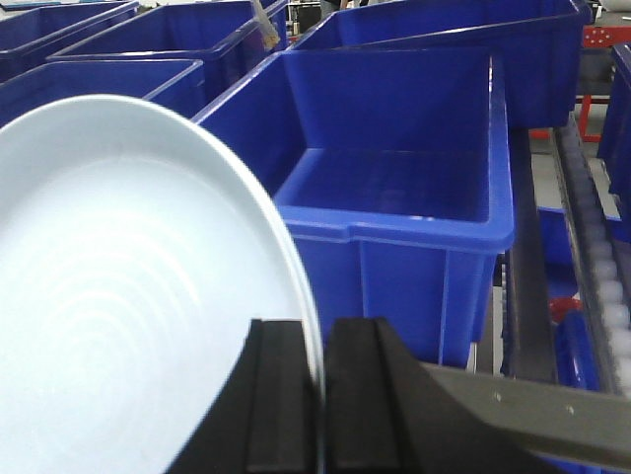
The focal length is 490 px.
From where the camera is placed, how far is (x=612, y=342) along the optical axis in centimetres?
44.3

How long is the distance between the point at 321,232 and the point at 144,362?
213mm

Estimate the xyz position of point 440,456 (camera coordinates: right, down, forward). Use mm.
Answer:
(17, 33, 68)

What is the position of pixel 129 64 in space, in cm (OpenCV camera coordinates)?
(-31.2, -26.2, 82.7)

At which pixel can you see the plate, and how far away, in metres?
[129,307], 0.161 metres

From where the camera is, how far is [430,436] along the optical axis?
0.237 ft

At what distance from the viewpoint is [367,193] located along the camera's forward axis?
0.714 m

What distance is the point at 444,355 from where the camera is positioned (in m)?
0.418

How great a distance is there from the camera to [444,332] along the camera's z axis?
1.304 ft

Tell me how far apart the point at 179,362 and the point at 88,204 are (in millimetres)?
62

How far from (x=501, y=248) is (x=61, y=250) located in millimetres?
265

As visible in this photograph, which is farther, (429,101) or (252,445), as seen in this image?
(429,101)

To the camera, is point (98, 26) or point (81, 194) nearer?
point (81, 194)

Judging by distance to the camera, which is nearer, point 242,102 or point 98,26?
point 242,102

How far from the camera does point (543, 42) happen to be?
0.685 metres

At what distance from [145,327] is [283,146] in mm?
677

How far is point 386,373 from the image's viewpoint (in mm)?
94

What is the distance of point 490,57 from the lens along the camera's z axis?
656 millimetres
